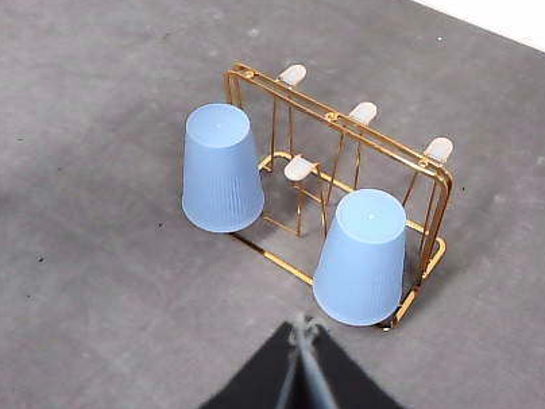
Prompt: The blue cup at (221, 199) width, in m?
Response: The blue cup at (221, 199): about 0.065 meters.

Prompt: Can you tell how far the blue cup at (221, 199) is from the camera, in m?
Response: 0.554 meters.

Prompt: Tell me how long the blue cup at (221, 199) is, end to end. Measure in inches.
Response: Somewhere around 4.8 inches.

